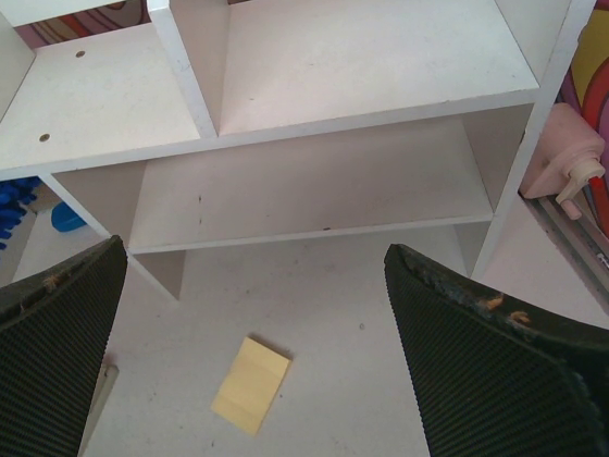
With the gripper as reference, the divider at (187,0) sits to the left.
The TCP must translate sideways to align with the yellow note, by 8 mm to the left.
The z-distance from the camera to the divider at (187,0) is 229 mm.
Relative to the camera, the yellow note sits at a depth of 416 mm.
